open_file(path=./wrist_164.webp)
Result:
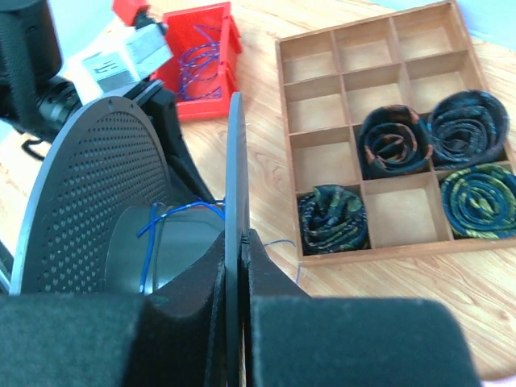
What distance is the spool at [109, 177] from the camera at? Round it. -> It's about 6 in away.
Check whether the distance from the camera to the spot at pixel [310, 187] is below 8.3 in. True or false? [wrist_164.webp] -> false
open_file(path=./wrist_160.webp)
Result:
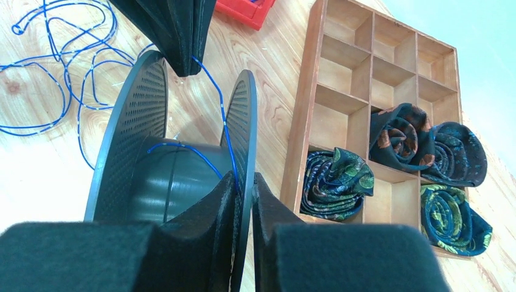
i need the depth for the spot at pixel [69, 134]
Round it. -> That's 11 in.
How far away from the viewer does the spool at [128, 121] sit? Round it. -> Close to 6 in.
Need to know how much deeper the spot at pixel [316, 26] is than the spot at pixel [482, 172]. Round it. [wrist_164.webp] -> About 8 in.
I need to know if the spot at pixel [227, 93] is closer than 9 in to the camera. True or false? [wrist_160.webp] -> false
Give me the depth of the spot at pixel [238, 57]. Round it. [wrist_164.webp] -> 24 in, roughly.
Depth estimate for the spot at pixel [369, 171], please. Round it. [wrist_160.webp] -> It's about 12 in away.
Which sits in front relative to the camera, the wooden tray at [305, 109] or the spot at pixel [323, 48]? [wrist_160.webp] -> The wooden tray at [305, 109] is closer.
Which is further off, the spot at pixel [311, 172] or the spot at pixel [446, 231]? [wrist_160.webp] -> The spot at pixel [446, 231], by depth.
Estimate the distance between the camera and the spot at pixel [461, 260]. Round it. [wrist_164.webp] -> 16 in from the camera.
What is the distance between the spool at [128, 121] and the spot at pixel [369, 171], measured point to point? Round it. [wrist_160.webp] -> Estimated: 10 in.
